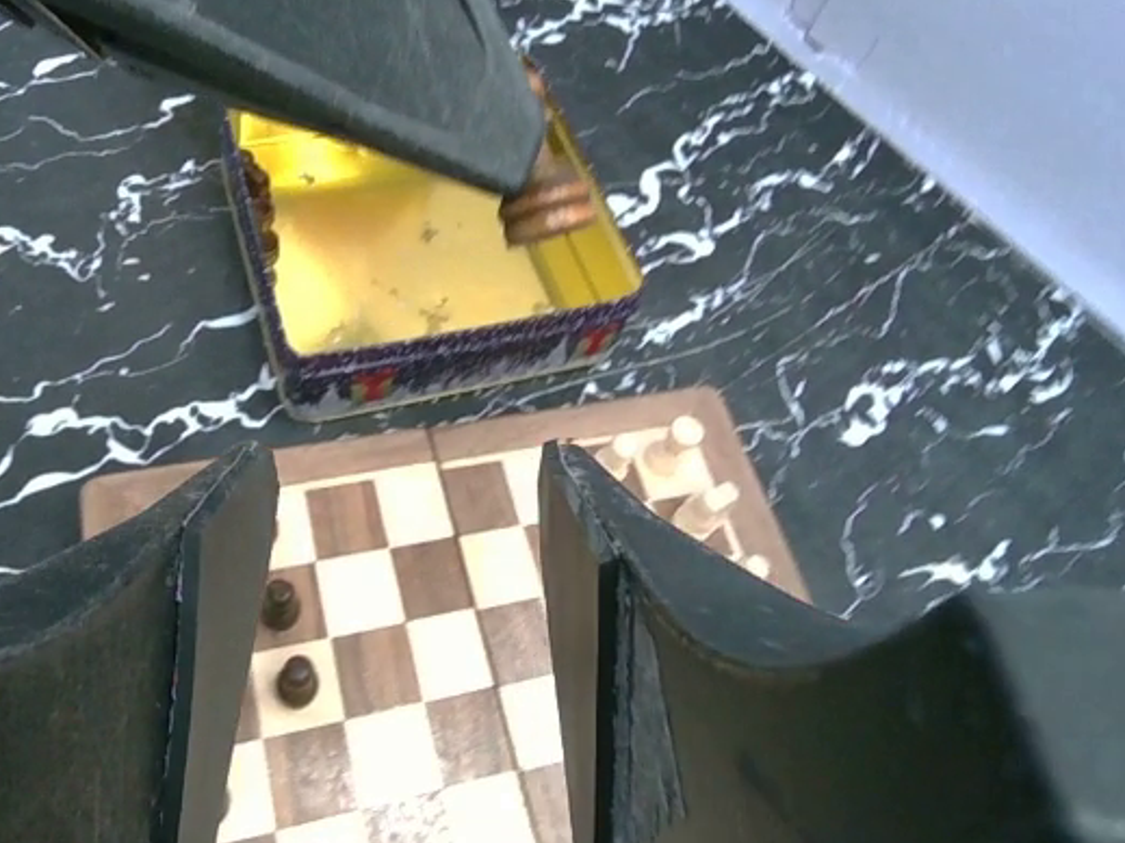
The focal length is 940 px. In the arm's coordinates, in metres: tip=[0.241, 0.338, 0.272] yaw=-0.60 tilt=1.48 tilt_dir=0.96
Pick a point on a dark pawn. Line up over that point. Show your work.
Dark pawn: at (298, 683)
Where the gripper would land: (328, 762)
Offset right in the image ≈ -0.012 m
Offset up in the image ≈ 0.025 m
Image right, in the arm's axes = (cos(yaw), sin(yaw)) = (cos(-0.60), sin(-0.60)) = (0.825, -0.565)
Image up, in the arm's axes = (-sin(yaw), cos(yaw)) = (0.565, 0.825)
Move = offset right × image right + offset up × image up = -0.012 × (0.825, -0.565) + 0.025 × (0.565, 0.825) = (0.004, 0.027) m
New position = tip + move = (0.241, 0.338) + (0.004, 0.027) = (0.245, 0.365) m
Length of the move = √(0.004² + 0.027²) = 0.027 m
Lined up already (within 0.02 m)? 0.027 ≥ 0.02, so no
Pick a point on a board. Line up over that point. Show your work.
Board: at (393, 774)
Where the gripper would land: (328, 762)
Offset right in the image ≈ 0.023 m
Offset up in the image ≈ -0.004 m
Image right, in the arm's axes = (cos(yaw), sin(yaw)) = (cos(-0.60), sin(-0.60)) = (0.825, -0.565)
Image up, in the arm's axes = (-sin(yaw), cos(yaw)) = (0.565, 0.825)
Move = offset right × image right + offset up × image up = 0.023 × (0.825, -0.565) + (-0.004) × (0.565, 0.825) = (0.017, -0.016) m
New position = tip + move = (0.241, 0.338) + (0.017, -0.016) = (0.258, 0.322) m
Length of the move = √(0.017² + (-0.016)²) = 0.023 m
Lined up already (within 0.02 m)? 0.023 ≥ 0.02, so no
